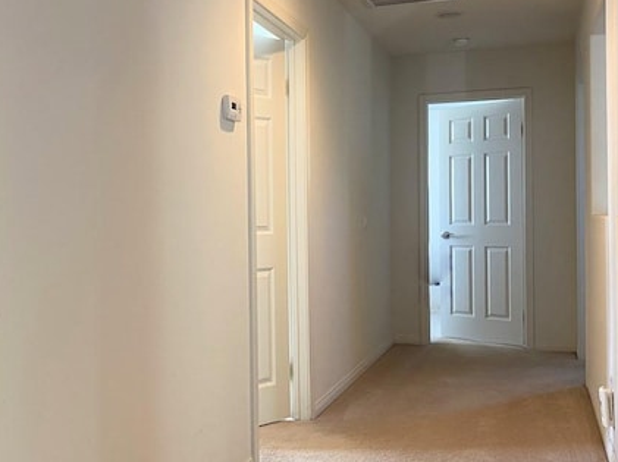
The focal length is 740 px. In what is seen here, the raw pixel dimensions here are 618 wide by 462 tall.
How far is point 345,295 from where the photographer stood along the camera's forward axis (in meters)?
4.54

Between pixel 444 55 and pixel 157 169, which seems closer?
pixel 157 169

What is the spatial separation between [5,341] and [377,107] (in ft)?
14.0

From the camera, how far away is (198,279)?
8.30ft

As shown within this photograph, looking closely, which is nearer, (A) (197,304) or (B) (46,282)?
(B) (46,282)

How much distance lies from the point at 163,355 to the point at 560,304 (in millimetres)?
4198

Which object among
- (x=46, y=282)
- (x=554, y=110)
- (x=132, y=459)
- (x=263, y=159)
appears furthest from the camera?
(x=554, y=110)

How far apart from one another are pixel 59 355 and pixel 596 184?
116 inches

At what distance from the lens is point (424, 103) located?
598 centimetres

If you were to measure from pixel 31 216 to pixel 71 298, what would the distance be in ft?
0.84

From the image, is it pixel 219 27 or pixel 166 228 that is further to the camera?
pixel 219 27

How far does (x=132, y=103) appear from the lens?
2.11 metres

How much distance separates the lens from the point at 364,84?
5081 millimetres

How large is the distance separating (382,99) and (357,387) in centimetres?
230

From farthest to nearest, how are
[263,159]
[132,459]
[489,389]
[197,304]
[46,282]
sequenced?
[489,389] → [263,159] → [197,304] → [132,459] → [46,282]

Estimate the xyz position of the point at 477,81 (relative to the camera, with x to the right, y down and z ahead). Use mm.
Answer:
(1316, -1171, 5857)

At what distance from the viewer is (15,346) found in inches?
63.4

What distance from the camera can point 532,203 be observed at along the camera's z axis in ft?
19.0

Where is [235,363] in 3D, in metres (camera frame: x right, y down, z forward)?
(-0.28, 0.50, 2.82)

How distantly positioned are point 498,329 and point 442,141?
164 cm

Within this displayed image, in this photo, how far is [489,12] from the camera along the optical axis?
15.4 feet

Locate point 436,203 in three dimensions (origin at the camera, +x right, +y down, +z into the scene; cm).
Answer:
(114, -25, 670)

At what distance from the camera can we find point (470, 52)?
587 centimetres
